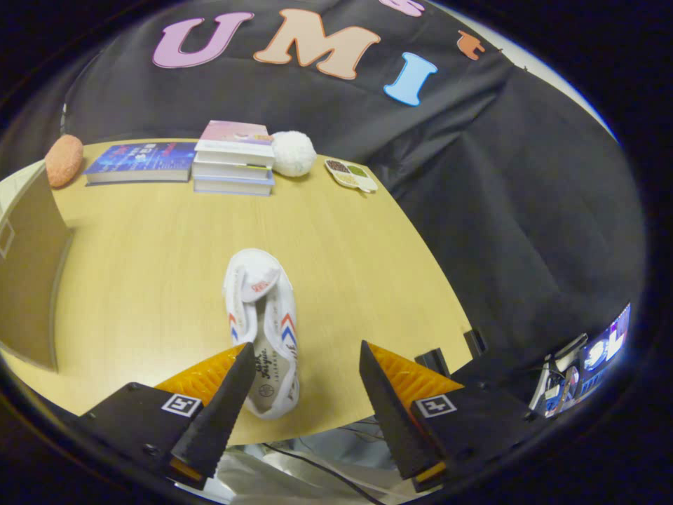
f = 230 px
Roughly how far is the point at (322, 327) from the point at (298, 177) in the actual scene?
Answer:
439 millimeters
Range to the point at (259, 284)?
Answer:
234 millimeters
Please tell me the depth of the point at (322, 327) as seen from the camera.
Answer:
315 millimeters
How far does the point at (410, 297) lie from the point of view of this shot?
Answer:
444 millimeters
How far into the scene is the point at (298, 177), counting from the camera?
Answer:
569 millimeters
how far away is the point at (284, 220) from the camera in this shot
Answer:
435 millimeters
